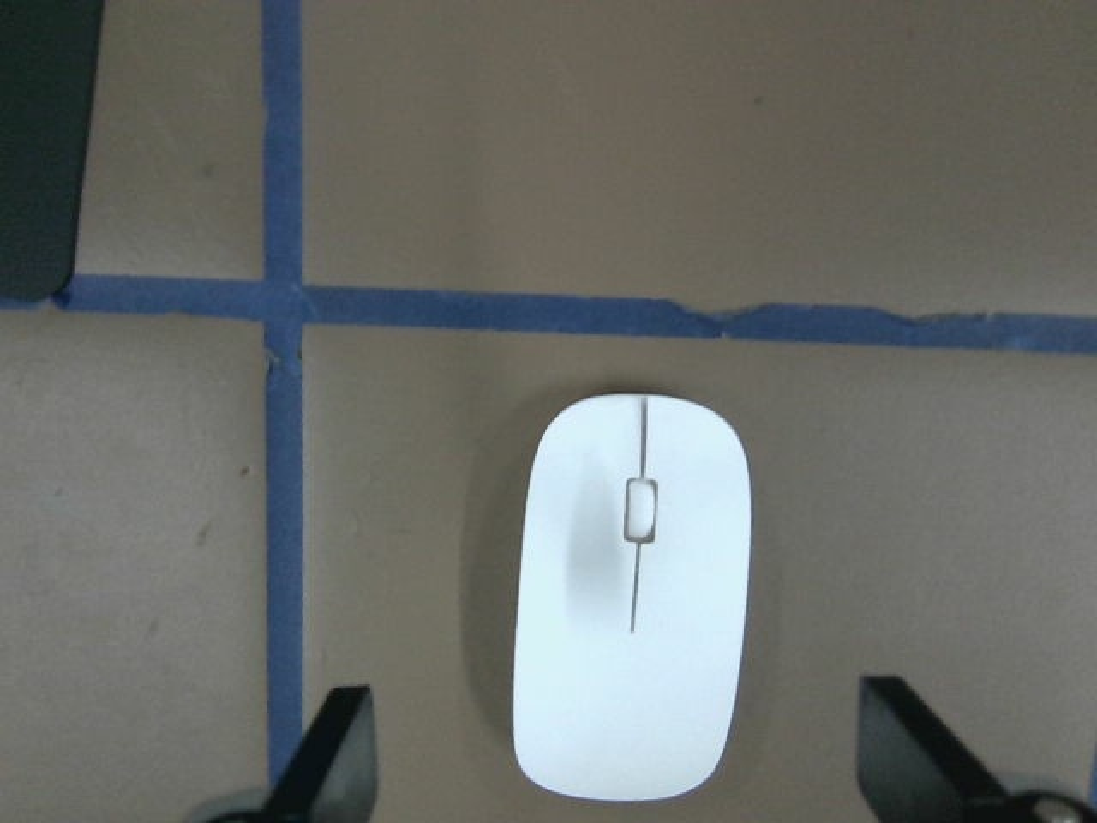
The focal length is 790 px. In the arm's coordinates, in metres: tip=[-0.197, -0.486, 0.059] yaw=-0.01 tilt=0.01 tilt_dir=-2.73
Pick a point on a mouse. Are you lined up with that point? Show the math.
Mouse: at (631, 590)
Going straight down, the gripper lands at: (602, 630)
Offset right in the image ≈ 0.008 m
Offset up in the image ≈ 0.011 m
Image right, in the arm's axes = (cos(yaw), sin(yaw)) = (cos(-0.01), sin(-0.01)) = (1.000, -0.010)
Image up, in the arm's axes = (-sin(yaw), cos(yaw)) = (0.010, 1.000)
Move = offset right × image right + offset up × image up = 0.008 × (1.000, -0.010) + 0.011 × (0.010, 1.000) = (0.008, 0.011) m
Goal = tip + move = (-0.197, -0.486) + (0.008, 0.011) = (-0.189, -0.475) m
Distance to move = √(0.008² + 0.011²) = 0.014 m
Lined up (within 0.02 m)? 0.014 < 0.02, so yes
